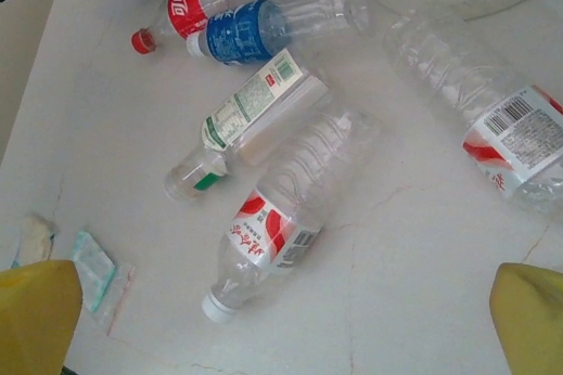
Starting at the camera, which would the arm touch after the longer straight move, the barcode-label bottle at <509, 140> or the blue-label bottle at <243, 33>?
the blue-label bottle
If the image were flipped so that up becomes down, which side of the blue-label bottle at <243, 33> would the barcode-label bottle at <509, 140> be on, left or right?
right
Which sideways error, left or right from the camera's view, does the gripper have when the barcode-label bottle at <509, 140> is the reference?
left
